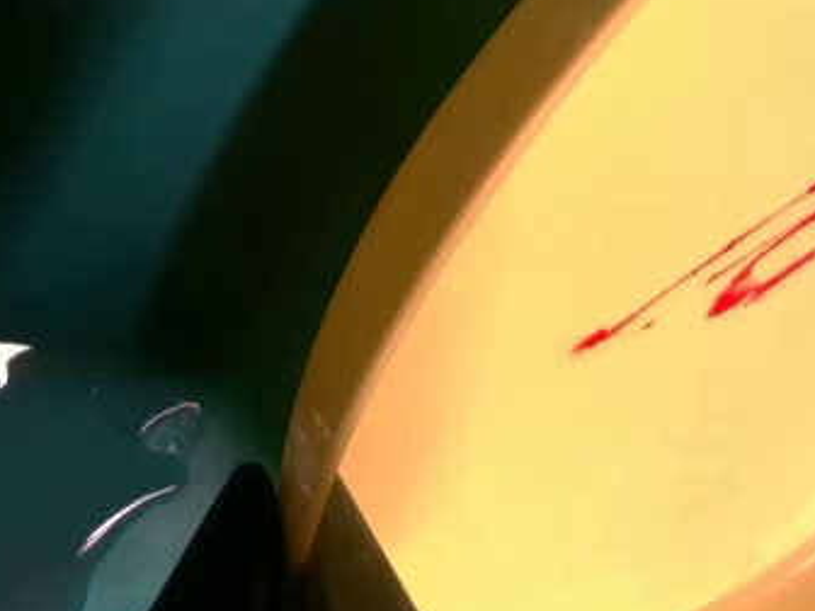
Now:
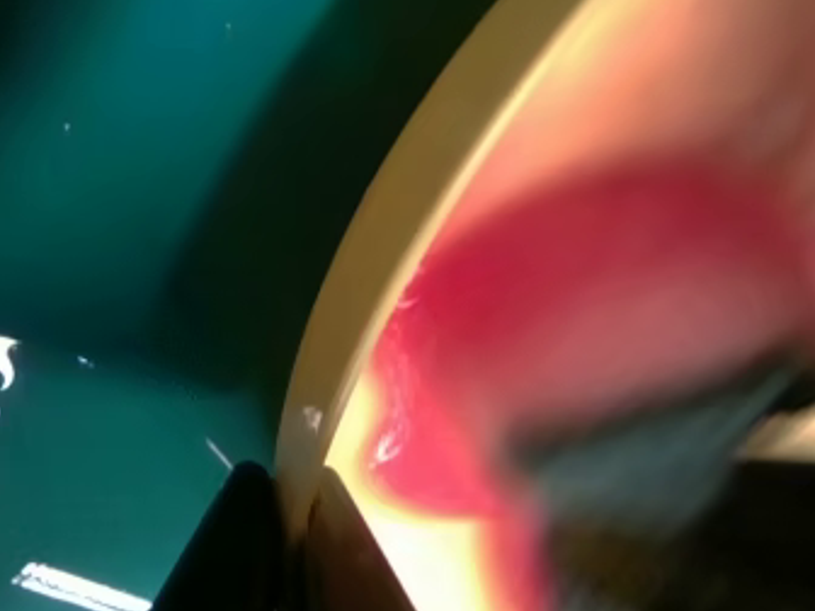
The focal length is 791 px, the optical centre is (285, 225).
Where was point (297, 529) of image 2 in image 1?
on the gripper
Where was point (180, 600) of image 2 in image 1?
on the gripper
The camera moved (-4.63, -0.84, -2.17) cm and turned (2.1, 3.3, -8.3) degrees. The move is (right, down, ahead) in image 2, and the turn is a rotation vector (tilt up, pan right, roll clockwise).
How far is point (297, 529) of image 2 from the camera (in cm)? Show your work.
In image 1: it moves with the camera, so can't triangulate
Depth: about 8.1 cm
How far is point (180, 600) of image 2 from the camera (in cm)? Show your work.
In image 1: it moves with the camera, so can't triangulate
Depth: about 6.2 cm
